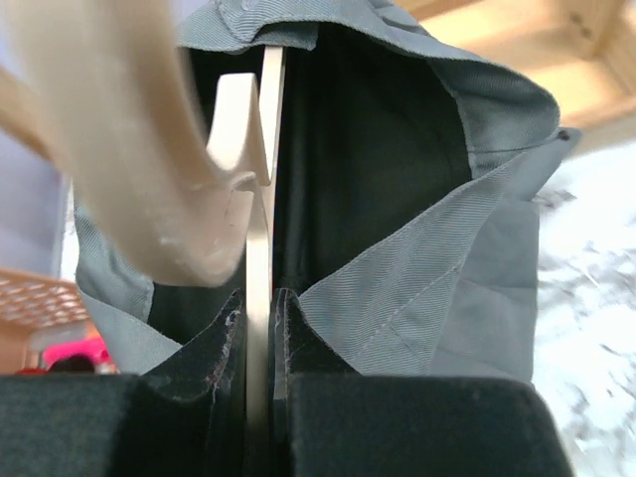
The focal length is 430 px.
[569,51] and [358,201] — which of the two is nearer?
[358,201]

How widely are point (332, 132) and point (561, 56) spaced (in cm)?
37.9

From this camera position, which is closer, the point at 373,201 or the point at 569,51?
the point at 373,201

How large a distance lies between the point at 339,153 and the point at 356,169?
1.1 cm

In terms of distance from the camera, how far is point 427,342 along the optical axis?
0.175 meters

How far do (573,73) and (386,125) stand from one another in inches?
13.99

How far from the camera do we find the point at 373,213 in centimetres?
19.6

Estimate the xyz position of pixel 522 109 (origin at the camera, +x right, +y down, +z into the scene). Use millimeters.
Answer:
(79, -50, 174)

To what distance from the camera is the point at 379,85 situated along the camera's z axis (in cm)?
19.9

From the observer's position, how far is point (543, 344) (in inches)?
14.46

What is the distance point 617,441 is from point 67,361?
0.480m

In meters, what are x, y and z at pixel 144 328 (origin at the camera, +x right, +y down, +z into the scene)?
(-0.066, 0.034, 0.157)

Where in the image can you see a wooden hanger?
(245, 129)

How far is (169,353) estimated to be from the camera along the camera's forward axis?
15.1 cm

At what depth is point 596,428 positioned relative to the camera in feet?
1.114

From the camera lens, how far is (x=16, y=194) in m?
0.493

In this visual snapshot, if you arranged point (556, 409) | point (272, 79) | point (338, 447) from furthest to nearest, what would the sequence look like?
point (556, 409) → point (272, 79) → point (338, 447)

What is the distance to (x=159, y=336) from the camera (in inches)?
6.04
